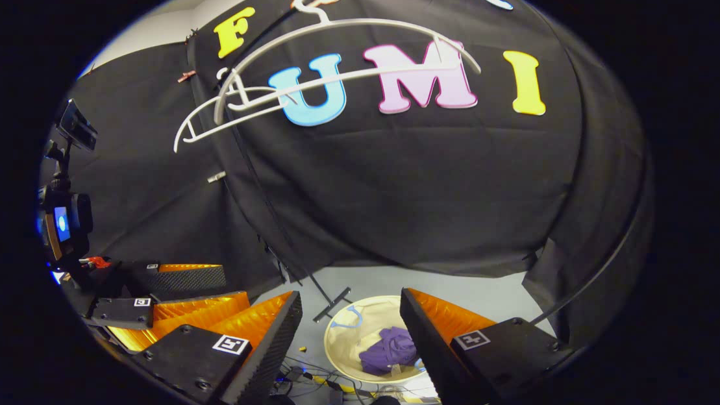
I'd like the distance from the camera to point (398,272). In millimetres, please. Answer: 1145 millimetres
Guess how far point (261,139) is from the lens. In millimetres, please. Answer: 796 millimetres
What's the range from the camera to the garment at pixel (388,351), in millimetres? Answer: 553 millimetres
